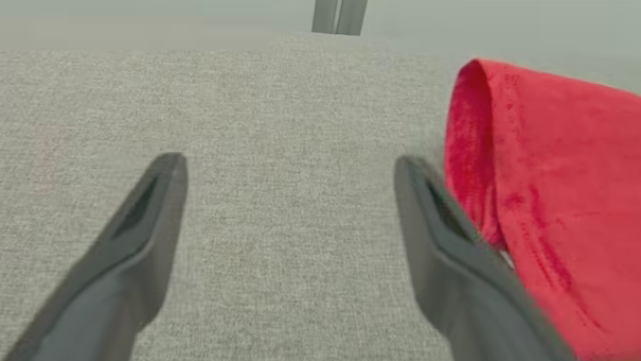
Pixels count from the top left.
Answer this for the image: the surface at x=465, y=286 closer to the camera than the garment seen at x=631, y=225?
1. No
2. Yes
2. Yes
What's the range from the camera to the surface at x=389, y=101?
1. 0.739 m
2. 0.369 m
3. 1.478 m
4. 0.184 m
2. 0.369 m
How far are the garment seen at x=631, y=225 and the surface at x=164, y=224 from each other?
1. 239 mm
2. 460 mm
1. 239 mm
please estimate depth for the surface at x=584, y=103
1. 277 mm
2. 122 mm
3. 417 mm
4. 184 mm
1. 277 mm
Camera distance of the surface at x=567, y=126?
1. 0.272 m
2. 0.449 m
1. 0.272 m
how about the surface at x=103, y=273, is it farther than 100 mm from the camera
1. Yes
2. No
2. No
